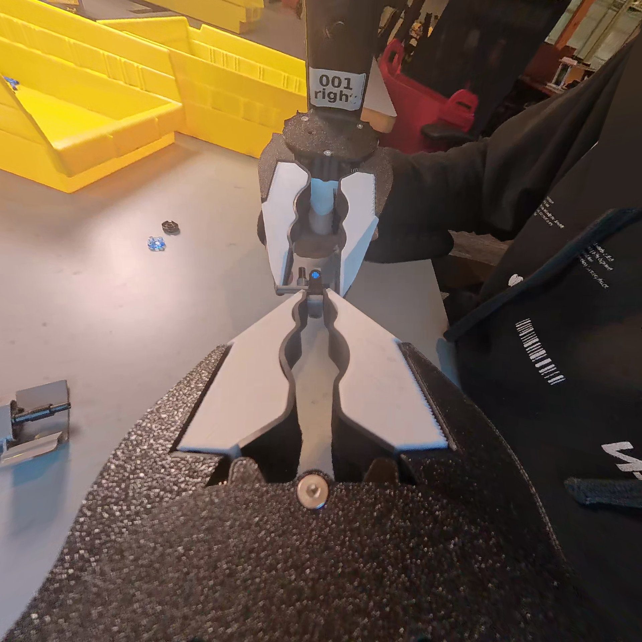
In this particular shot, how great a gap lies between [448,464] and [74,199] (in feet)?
1.309

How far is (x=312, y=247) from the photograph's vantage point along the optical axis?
25.2 cm

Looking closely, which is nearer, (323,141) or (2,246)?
(323,141)

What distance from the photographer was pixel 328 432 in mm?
199

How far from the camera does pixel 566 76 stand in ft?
9.258

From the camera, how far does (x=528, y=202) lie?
28.1 cm

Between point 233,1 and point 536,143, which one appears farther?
point 233,1

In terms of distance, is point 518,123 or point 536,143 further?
point 518,123

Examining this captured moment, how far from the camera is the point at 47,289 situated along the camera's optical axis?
0.705ft

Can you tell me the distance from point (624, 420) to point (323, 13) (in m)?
0.272

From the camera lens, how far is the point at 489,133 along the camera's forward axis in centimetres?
237.9

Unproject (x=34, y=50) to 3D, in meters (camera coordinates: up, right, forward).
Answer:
(0.362, -0.384, 0.361)

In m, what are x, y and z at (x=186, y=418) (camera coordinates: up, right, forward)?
(-0.025, -0.035, 0.070)

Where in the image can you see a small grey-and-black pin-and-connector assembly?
[310, 283]

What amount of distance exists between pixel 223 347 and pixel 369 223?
12.8 cm

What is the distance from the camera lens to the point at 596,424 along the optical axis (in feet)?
0.485

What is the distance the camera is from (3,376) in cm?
17.2

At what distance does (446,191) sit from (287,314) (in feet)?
1.015

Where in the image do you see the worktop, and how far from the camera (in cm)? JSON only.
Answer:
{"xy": [121, 312], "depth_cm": 21.8}
